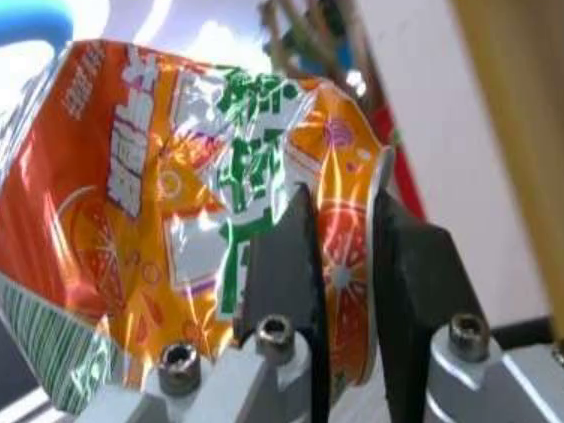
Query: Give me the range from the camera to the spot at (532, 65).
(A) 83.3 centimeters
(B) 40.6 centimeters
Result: (B) 40.6 centimeters
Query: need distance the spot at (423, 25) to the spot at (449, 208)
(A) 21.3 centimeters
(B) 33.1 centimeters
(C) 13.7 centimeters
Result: (B) 33.1 centimeters
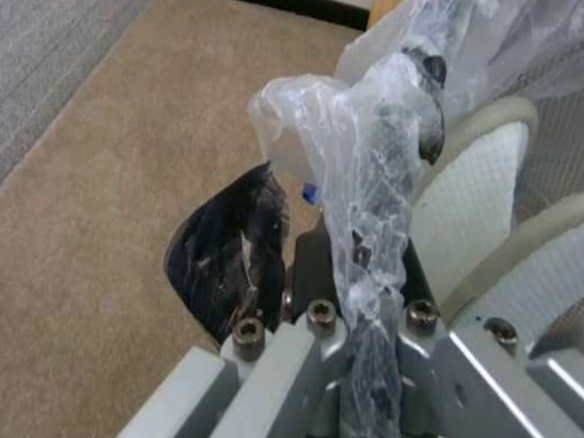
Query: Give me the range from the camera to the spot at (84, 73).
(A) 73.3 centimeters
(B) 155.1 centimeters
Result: (A) 73.3 centimeters
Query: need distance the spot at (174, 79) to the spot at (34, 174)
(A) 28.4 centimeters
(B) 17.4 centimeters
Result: (A) 28.4 centimeters
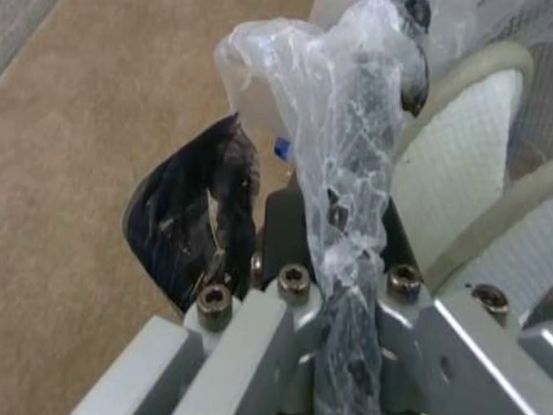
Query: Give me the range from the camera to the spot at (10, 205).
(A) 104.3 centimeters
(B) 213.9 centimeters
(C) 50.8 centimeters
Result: (C) 50.8 centimeters
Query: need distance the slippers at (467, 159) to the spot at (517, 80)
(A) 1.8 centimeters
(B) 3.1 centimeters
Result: (B) 3.1 centimeters
